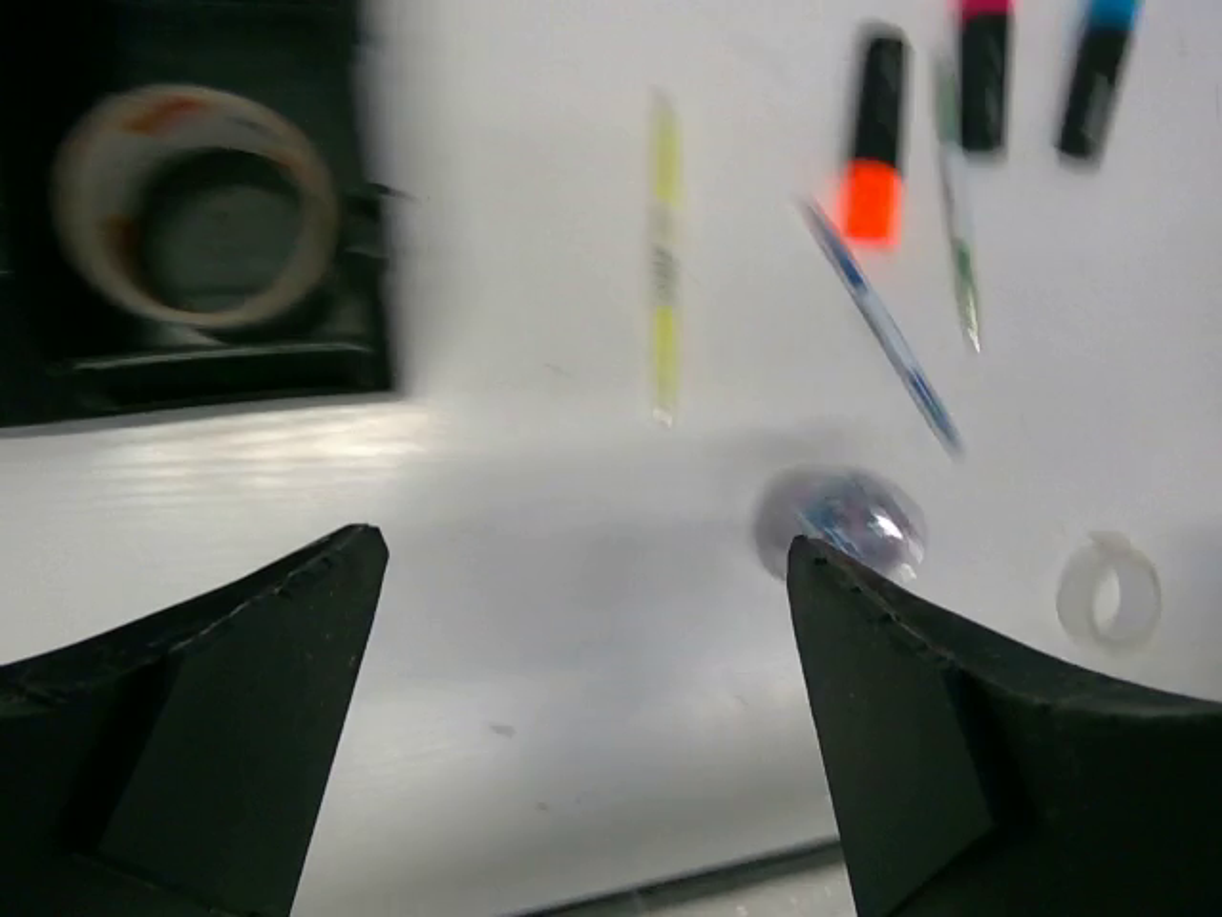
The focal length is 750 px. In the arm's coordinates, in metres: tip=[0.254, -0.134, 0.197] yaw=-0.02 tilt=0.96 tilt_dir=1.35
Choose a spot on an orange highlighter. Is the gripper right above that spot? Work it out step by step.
Orange highlighter: pixel (871, 191)
Where the gripper would land: (485, 524)
Error right in the picture ≈ 0.182 m
Error up in the picture ≈ 0.161 m
Picture right, in the arm's axes = (cos(yaw), sin(yaw)) = (cos(-0.02), sin(-0.02)) = (1.000, -0.020)
Picture up, in the arm's axes = (-sin(yaw), cos(yaw)) = (0.020, 1.000)
Move = error right × picture right + error up × picture up = 0.182 × (1.000, -0.020) + 0.161 × (0.020, 1.000) = (0.185, 0.157) m
New position = tip + move = (0.254, -0.134) + (0.185, 0.157) = (0.439, 0.023) m
Length of the move = √(0.185² + 0.157²) = 0.243 m
Lined up (within 0.02 m)? 0.243 ≥ 0.02, so no
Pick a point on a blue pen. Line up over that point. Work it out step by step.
Blue pen: pixel (825, 234)
Where the gripper would land: (485, 524)
Error right in the picture ≈ 0.163 m
Error up in the picture ≈ 0.142 m
Picture right, in the arm's axes = (cos(yaw), sin(yaw)) = (cos(-0.02), sin(-0.02)) = (1.000, -0.020)
Picture up, in the arm's axes = (-sin(yaw), cos(yaw)) = (0.020, 1.000)
Move = error right × picture right + error up × picture up = 0.163 × (1.000, -0.020) + 0.142 × (0.020, 1.000) = (0.166, 0.139) m
New position = tip + move = (0.254, -0.134) + (0.166, 0.139) = (0.420, 0.005) m
Length of the move = √(0.166² + 0.139²) = 0.217 m
Already lined up (within 0.02 m)? 0.217 ≥ 0.02, so no
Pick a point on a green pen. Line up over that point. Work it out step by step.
Green pen: pixel (951, 157)
Where the gripper would land: (485, 524)
Error right in the picture ≈ 0.236 m
Error up in the picture ≈ 0.189 m
Picture right, in the arm's axes = (cos(yaw), sin(yaw)) = (cos(-0.02), sin(-0.02)) = (1.000, -0.020)
Picture up, in the arm's axes = (-sin(yaw), cos(yaw)) = (0.020, 1.000)
Move = error right × picture right + error up × picture up = 0.236 × (1.000, -0.020) + 0.189 × (0.020, 1.000) = (0.240, 0.184) m
New position = tip + move = (0.254, -0.134) + (0.240, 0.184) = (0.494, 0.050) m
Length of the move = √(0.240² + 0.184²) = 0.302 m
Already lined up (within 0.02 m)? 0.302 ≥ 0.02, so no
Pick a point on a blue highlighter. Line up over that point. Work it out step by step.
Blue highlighter: pixel (1075, 142)
Where the gripper would land: (485, 524)
Error right in the picture ≈ 0.305 m
Error up in the picture ≈ 0.202 m
Picture right, in the arm's axes = (cos(yaw), sin(yaw)) = (cos(-0.02), sin(-0.02)) = (1.000, -0.020)
Picture up, in the arm's axes = (-sin(yaw), cos(yaw)) = (0.020, 1.000)
Move = error right × picture right + error up × picture up = 0.305 × (1.000, -0.020) + 0.202 × (0.020, 1.000) = (0.309, 0.196) m
New position = tip + move = (0.254, -0.134) + (0.309, 0.196) = (0.563, 0.062) m
Length of the move = √(0.309² + 0.196²) = 0.366 m
Already lined up (within 0.02 m)? 0.366 ≥ 0.02, so no
